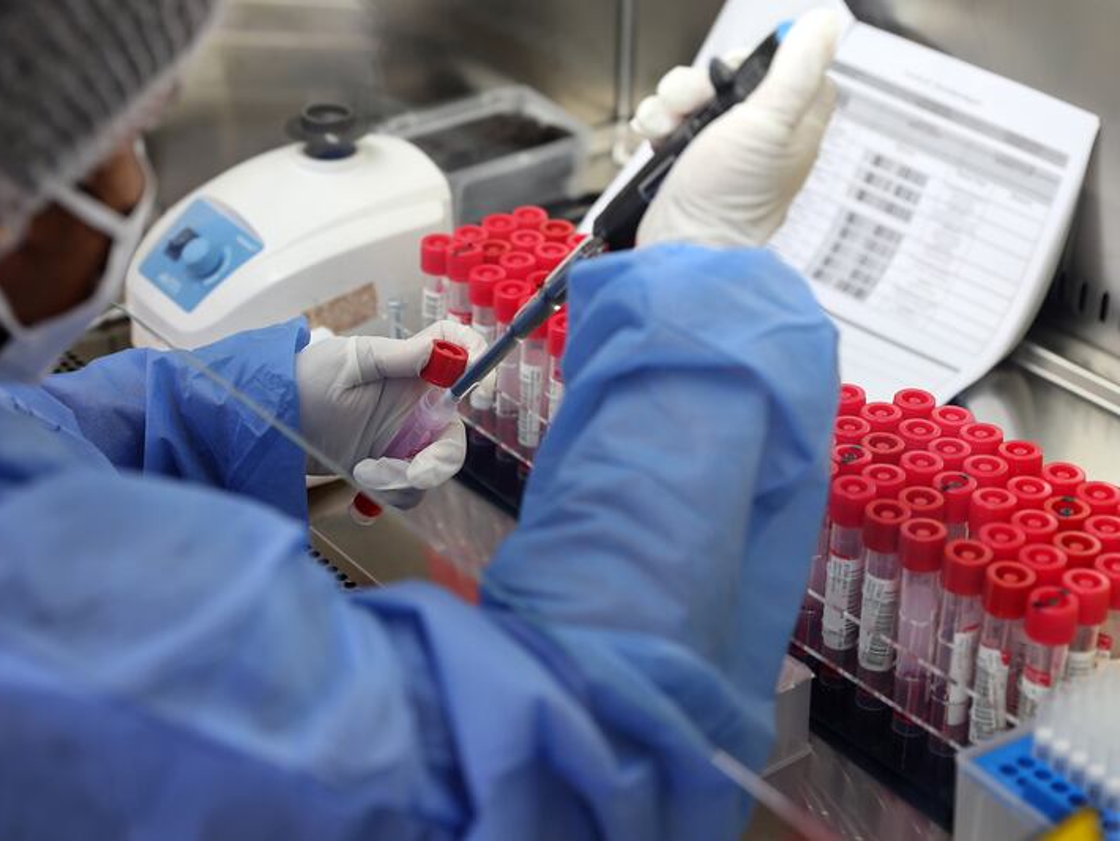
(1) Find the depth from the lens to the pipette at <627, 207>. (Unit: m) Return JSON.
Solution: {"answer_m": 1.19}
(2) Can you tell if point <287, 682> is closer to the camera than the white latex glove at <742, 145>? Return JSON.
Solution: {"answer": true}
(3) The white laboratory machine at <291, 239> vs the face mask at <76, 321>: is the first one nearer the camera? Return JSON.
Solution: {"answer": false}
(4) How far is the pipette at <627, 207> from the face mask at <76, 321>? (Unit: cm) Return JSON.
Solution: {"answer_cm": 31}
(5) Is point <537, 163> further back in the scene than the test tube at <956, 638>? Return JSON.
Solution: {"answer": true}
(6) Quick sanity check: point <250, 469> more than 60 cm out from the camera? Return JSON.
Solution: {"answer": true}
